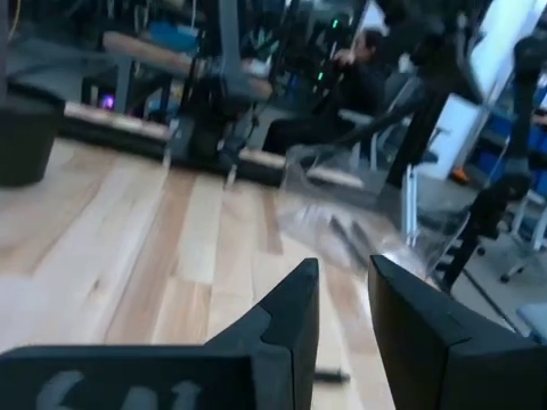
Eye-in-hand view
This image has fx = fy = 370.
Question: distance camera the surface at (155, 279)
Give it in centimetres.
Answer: 37.8 centimetres.

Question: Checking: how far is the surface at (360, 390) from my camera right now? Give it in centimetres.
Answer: 31.6 centimetres.

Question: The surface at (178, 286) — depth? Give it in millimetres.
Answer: 376 millimetres.

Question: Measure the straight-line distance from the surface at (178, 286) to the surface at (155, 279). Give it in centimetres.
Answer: 2.4 centimetres.

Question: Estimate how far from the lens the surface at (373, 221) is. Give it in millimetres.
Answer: 669 millimetres.

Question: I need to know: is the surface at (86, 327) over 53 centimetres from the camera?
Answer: Nope.

